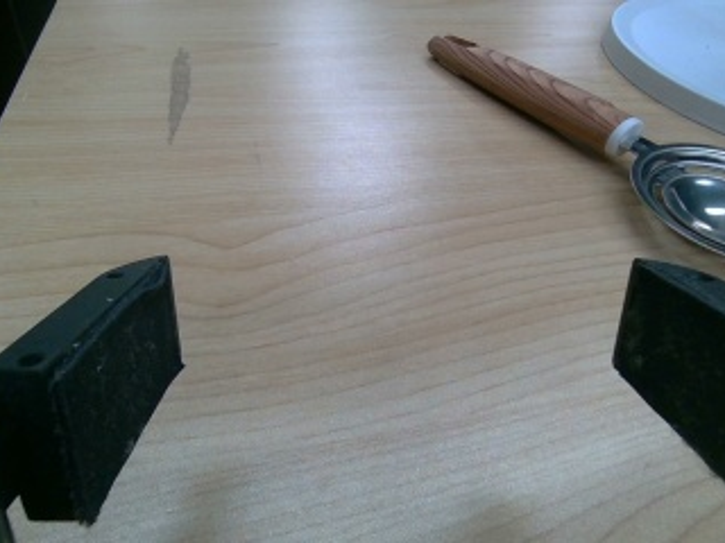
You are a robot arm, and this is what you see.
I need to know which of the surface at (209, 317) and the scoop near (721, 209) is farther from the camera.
scoop near (721, 209)
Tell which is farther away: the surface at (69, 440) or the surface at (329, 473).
surface at (329, 473)
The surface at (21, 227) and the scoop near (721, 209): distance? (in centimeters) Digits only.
25.3
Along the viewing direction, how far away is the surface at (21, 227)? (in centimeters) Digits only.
16.6
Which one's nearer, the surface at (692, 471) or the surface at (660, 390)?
surface at (660, 390)
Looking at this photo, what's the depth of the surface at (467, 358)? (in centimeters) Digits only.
14.5
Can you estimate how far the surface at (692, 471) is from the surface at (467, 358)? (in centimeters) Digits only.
6.2
